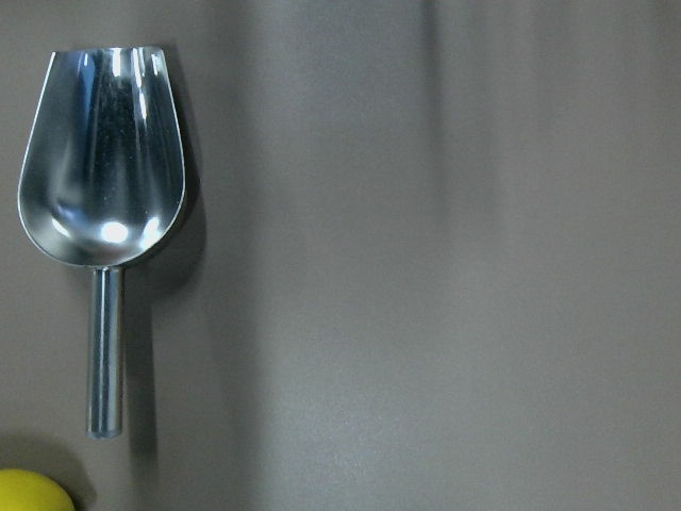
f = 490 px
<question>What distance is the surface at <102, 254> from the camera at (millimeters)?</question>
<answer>287 mm</answer>
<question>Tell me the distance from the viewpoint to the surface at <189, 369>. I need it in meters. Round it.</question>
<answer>0.33 m</answer>
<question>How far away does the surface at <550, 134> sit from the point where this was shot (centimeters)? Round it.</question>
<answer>32 cm</answer>
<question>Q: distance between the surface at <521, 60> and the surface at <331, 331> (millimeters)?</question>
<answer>219 mm</answer>
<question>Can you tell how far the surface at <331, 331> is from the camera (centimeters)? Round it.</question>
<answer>33 cm</answer>
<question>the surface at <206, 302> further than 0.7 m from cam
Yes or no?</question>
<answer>no</answer>
